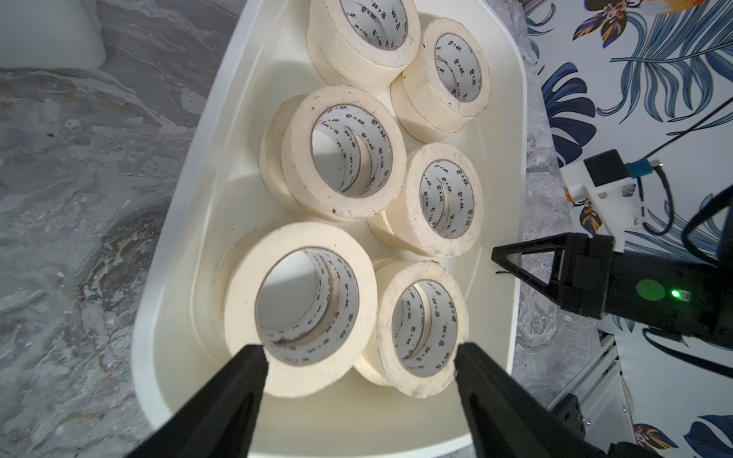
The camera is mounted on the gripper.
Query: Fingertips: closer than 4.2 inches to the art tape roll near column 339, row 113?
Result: No
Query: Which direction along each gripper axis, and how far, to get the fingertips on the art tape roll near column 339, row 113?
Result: 0.7 inches left / 2.5 inches up / 6.3 inches forward
